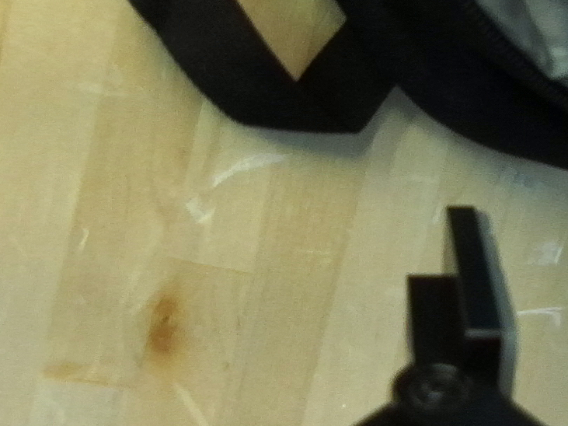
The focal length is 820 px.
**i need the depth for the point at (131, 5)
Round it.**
24 centimetres.

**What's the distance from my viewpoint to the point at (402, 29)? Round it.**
24 centimetres.

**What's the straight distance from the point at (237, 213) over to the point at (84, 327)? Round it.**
They're about 6 centimetres apart.

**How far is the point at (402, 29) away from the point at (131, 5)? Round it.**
My estimate is 8 centimetres.

